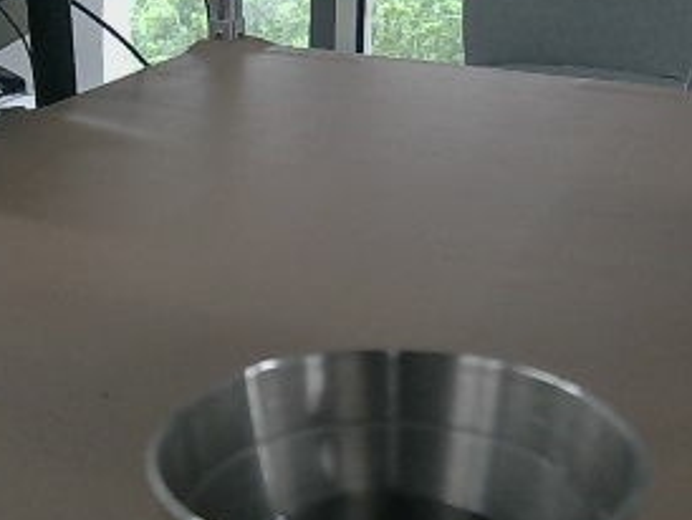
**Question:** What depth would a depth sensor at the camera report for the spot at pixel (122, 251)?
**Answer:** I'd estimate 75.3 cm.

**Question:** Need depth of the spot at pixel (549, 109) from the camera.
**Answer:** Maybe 110.4 cm.

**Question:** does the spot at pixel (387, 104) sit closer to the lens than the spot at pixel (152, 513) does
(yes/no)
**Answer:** no

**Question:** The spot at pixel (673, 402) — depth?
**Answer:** Somewhere near 58.8 cm.

